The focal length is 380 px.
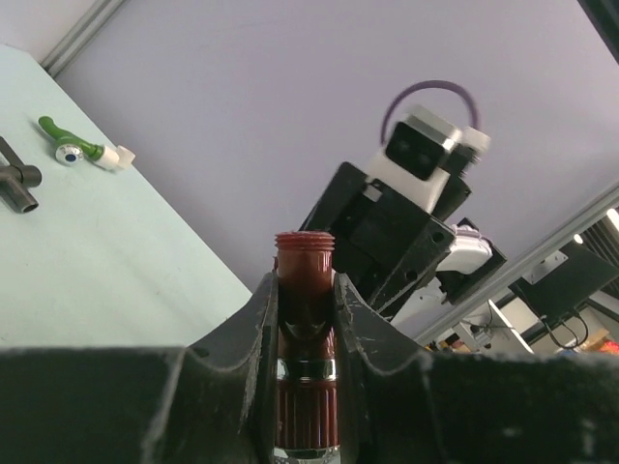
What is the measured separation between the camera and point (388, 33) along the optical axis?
784mm

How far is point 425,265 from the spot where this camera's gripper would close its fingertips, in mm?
138

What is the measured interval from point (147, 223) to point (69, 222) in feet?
0.56

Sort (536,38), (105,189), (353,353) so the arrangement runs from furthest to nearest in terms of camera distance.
(536,38), (105,189), (353,353)

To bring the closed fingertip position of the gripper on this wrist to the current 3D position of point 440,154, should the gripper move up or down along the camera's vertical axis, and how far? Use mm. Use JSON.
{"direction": "up", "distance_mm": 74}

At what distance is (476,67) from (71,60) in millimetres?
874

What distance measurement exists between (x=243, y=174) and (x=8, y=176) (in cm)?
46.5

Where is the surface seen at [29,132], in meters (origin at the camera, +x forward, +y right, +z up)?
(0.575, -0.436, 0.157)

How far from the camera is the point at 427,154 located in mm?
271

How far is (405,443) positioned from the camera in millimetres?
33

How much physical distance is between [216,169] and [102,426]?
86.8 cm

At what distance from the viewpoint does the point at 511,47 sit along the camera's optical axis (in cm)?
77.9

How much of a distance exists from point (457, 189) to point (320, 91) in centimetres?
56.5

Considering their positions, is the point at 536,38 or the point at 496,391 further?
the point at 536,38

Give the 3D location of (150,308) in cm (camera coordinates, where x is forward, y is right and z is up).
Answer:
(52.9, -22.9, -10.4)

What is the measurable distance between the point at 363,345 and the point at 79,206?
599 mm

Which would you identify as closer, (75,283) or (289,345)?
(289,345)

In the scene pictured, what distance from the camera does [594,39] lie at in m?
0.77

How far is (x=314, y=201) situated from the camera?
2.844ft

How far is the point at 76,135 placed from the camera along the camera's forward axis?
0.63 m

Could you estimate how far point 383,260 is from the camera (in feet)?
0.89

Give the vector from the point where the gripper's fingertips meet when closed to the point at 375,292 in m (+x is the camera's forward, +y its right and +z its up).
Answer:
(0.111, 0.045, -0.022)

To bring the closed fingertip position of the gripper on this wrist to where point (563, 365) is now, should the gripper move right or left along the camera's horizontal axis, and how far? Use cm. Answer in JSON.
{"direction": "right", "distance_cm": 2.4}

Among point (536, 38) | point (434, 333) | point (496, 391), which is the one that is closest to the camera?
point (496, 391)

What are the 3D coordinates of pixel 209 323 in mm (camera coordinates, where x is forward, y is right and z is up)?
(623, -171, -146)

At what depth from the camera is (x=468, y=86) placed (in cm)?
80.0

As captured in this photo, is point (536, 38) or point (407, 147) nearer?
point (407, 147)
